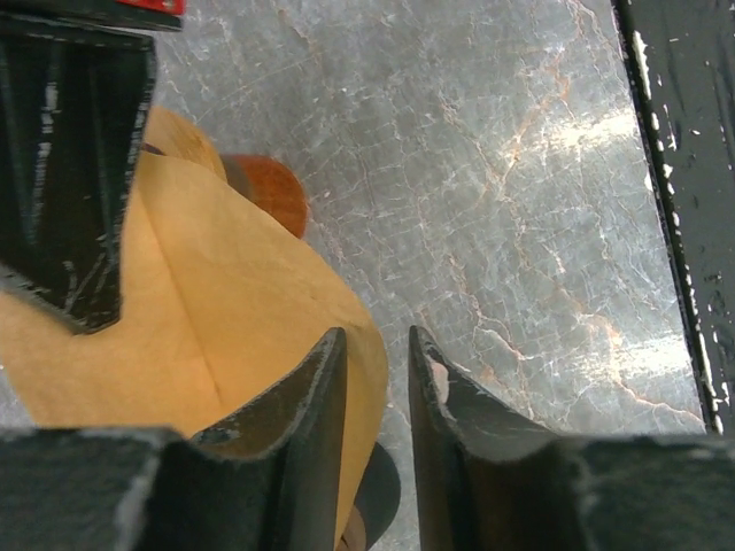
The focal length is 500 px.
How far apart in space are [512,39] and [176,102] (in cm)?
27.1

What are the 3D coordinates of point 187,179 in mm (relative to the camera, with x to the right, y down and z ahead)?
(-55, -29, 154)

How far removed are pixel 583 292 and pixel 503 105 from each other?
14.4 centimetres

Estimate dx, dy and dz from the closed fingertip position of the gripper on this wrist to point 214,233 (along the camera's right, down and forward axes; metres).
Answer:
(-0.050, -0.032, 0.006)

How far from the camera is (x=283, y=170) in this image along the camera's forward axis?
1.241 feet

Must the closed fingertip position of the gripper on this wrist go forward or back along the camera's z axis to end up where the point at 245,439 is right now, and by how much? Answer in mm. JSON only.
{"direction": "back", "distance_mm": 76}

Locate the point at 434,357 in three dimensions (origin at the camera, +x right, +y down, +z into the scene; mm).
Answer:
(16, 19, 117)

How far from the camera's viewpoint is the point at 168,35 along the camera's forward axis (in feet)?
1.359

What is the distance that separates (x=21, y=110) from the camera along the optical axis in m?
0.104

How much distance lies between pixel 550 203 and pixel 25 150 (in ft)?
1.024

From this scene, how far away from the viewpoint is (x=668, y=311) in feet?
1.077

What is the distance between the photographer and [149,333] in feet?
0.489

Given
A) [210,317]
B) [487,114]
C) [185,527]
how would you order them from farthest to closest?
[487,114] > [210,317] > [185,527]

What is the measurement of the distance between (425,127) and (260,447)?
12.88 inches

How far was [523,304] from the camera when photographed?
0.352 m

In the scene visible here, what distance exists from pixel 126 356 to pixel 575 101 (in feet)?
1.054

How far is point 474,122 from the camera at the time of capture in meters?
0.355

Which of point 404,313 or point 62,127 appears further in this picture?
point 404,313

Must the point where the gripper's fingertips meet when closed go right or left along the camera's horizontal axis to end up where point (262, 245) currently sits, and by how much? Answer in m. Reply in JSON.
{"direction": "left", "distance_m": 0.036}

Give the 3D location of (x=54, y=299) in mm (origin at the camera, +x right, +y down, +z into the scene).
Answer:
(-77, 6, 123)

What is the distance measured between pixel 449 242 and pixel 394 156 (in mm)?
76

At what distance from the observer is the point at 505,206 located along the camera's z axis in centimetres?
35.2

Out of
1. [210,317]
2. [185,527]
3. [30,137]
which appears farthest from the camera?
[210,317]

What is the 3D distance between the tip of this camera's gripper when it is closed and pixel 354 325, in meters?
0.016

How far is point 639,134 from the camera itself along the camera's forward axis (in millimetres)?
328

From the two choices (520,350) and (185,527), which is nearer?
(185,527)

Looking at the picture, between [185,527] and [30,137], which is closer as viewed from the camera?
[185,527]
